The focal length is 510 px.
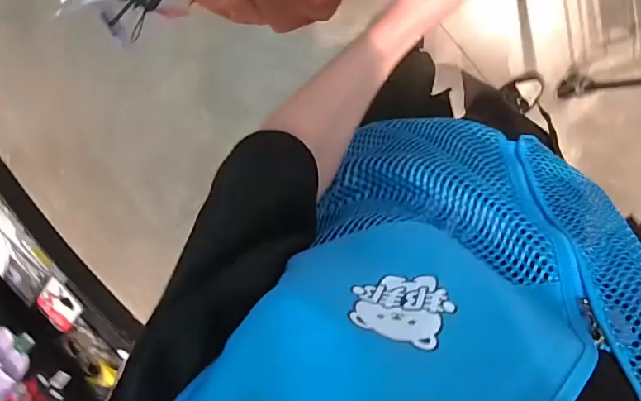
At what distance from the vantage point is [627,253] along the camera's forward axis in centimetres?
32.1

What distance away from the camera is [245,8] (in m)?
0.835

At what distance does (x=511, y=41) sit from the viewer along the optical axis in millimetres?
1316

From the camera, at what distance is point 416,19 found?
0.418 meters

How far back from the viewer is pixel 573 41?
49.63 inches

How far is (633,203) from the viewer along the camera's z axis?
1.413 m

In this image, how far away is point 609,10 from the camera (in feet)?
3.945

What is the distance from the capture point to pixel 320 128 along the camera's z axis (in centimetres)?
40.5
